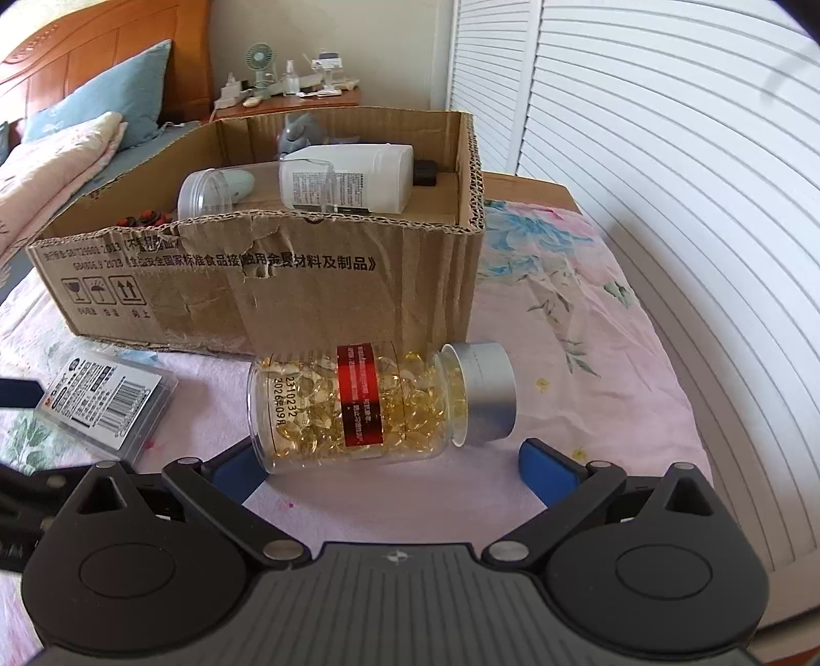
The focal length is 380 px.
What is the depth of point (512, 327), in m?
0.201
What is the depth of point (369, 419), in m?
0.120
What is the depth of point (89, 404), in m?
0.147
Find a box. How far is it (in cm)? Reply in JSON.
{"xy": [307, 287], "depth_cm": 14.2}
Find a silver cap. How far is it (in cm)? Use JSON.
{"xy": [490, 391], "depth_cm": 12.2}
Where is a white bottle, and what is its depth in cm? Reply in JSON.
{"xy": [348, 177], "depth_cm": 22.0}
